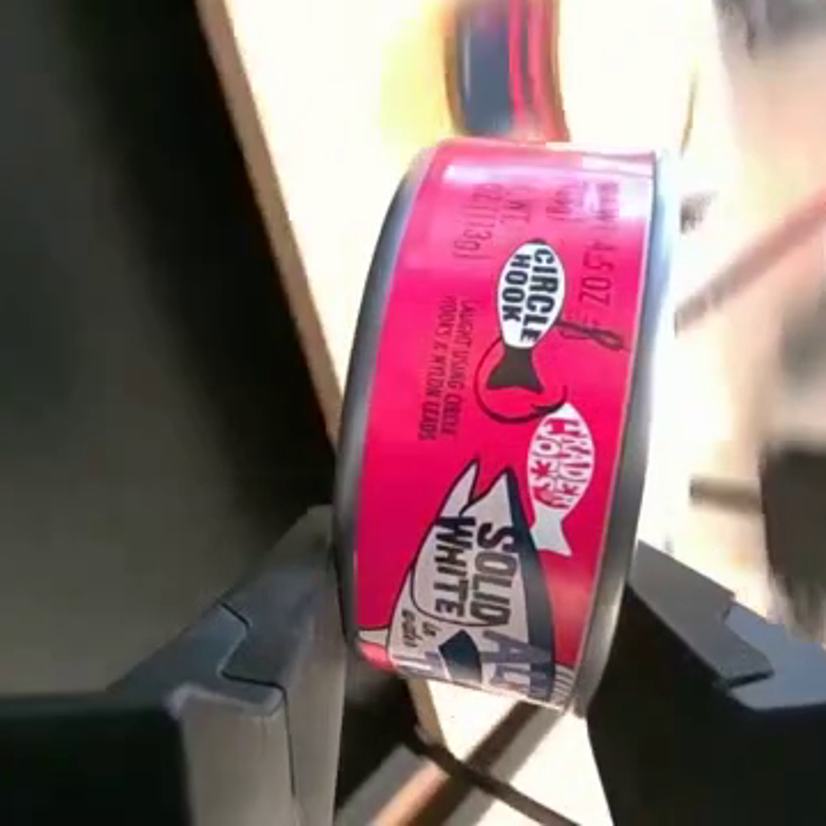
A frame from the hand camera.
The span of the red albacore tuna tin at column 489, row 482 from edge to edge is 3.0 cm.
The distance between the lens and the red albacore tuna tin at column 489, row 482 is 7.4 cm.
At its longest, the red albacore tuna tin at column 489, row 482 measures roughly 6.1 cm.
